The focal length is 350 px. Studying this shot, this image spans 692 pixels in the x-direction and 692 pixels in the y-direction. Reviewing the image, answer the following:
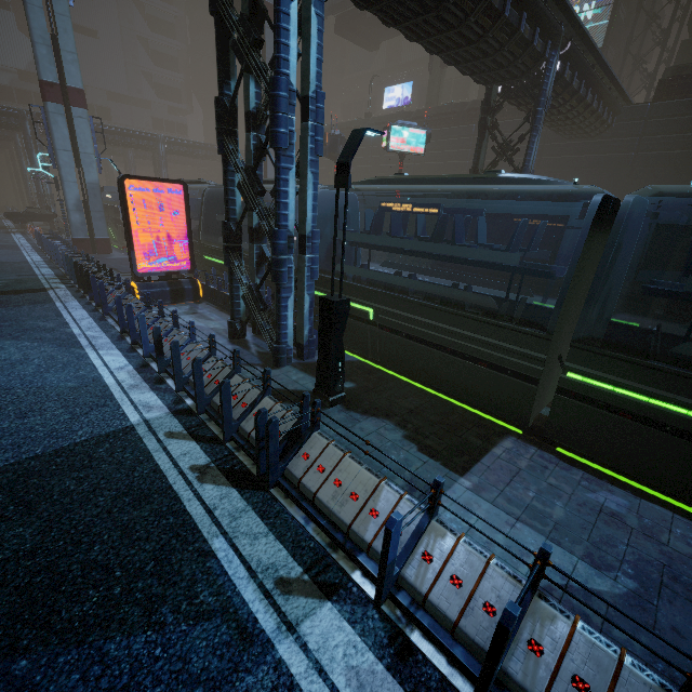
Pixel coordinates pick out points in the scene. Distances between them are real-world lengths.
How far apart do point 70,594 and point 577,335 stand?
27.5ft

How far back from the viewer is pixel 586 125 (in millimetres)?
21938

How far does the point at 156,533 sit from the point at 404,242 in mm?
7965

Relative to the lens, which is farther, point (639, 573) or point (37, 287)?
point (37, 287)

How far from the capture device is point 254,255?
10.8 metres

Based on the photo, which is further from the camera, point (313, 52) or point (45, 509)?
point (313, 52)

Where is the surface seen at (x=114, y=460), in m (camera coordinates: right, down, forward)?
(-3.95, 1.94, 5.89)

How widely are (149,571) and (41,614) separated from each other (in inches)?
39.7

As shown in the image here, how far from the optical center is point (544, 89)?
1526cm

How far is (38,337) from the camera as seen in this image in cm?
1048

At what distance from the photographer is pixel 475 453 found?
22.0 ft

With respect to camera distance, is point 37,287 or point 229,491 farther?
point 37,287

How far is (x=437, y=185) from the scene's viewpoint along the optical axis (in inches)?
352

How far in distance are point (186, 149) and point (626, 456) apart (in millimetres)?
60297

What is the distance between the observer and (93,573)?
13.5ft

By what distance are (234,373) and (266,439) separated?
9.10ft

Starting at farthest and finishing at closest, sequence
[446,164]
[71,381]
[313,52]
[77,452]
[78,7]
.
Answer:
1. [78,7]
2. [446,164]
3. [71,381]
4. [313,52]
5. [77,452]

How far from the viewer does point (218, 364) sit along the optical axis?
26.2 feet

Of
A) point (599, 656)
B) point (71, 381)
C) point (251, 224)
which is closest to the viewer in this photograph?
point (599, 656)

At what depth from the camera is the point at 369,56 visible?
5384cm

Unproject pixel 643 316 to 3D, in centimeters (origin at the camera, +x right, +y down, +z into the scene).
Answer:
(938, -94, 1090)

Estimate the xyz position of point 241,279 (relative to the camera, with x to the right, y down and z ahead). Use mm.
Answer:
(-3034, -1934, 10062)

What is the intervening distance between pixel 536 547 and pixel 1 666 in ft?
20.1
